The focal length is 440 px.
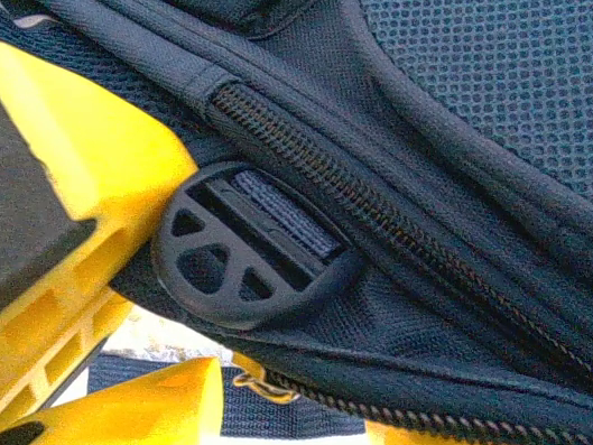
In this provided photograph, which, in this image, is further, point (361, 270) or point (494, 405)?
point (361, 270)

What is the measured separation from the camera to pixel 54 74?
6.8cm

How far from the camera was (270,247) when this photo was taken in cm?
7.7

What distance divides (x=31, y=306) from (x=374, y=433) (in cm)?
6.4

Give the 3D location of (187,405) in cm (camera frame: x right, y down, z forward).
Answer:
(-1.7, 2.9, 7.0)

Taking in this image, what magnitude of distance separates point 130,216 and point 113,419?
0.03 metres

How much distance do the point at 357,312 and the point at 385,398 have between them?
1.6 centimetres

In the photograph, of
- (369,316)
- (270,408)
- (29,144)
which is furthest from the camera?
(270,408)

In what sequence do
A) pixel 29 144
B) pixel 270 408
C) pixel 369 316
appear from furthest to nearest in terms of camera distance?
pixel 270 408
pixel 369 316
pixel 29 144

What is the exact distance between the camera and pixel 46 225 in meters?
0.05

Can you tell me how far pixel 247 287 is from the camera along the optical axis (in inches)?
2.93

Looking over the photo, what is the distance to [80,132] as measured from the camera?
62 mm

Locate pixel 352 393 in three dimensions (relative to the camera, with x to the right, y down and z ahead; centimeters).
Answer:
(0.8, 2.6, 6.7)

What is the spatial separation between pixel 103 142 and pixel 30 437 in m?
0.04

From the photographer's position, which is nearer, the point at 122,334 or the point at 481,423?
the point at 481,423

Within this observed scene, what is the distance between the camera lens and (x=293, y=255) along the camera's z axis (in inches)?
3.03

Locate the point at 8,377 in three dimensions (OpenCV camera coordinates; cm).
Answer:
(-4.1, 2.2, 6.2)

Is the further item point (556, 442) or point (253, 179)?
point (253, 179)

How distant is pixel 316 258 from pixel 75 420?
4.5cm

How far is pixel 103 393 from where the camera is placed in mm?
74

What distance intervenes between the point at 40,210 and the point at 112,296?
0.118 ft

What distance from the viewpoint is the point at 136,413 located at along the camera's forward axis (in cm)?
7.2

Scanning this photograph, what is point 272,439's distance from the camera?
0.558ft
